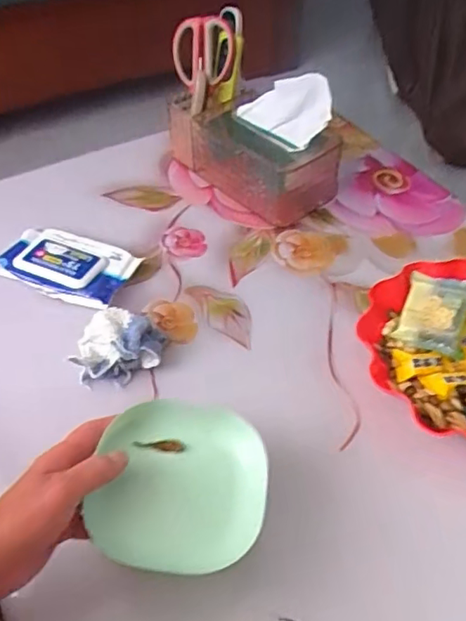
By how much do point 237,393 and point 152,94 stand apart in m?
1.24

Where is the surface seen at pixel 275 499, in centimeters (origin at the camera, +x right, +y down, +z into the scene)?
(4.0, 17.4, 50.7)

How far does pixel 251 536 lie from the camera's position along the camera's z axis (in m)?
0.39

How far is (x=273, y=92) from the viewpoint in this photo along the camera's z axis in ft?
2.33

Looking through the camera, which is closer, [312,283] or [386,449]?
[386,449]

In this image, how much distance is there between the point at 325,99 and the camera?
2.182 feet

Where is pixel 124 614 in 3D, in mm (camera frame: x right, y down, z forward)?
(-94, 262, 474)

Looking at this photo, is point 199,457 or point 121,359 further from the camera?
point 121,359

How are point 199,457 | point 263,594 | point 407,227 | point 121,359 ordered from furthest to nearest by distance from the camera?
1. point 407,227
2. point 121,359
3. point 263,594
4. point 199,457

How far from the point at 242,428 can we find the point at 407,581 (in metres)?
0.20

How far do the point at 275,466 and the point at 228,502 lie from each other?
11.6cm

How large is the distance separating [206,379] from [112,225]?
0.953 ft

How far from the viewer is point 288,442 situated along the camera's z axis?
523mm

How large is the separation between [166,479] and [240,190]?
42.7 centimetres

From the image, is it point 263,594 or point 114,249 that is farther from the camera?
point 114,249

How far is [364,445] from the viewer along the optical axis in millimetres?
511

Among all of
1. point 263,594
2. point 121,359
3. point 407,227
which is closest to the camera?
point 263,594

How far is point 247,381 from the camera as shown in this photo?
1.825 feet

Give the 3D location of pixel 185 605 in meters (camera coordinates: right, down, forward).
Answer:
(-0.041, 0.256, 0.477)

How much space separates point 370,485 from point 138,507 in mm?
213

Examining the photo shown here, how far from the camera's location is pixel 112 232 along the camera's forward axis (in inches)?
29.47

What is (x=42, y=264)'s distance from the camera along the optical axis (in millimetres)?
631

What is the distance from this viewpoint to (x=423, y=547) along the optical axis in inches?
18.46
